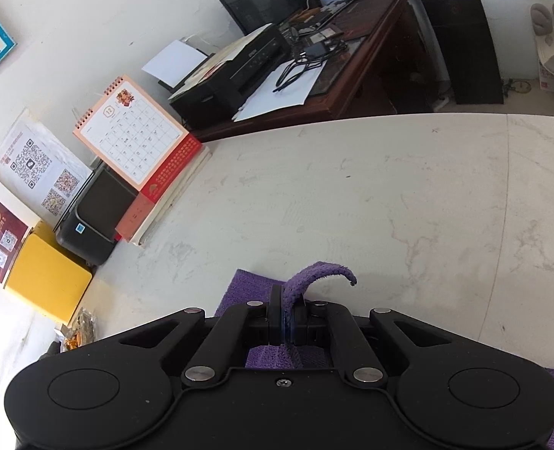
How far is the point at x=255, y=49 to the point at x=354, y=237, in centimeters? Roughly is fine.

Approximately 73 centimeters.

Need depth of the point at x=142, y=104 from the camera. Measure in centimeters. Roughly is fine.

It's 51 centimeters away.

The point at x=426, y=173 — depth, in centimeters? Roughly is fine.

Maybe 25 centimeters.

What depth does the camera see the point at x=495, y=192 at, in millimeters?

I'd estimate 195 millimeters.

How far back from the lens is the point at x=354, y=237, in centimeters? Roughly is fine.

Roughly 27 centimeters.

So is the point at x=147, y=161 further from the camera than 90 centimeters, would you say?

Nope.

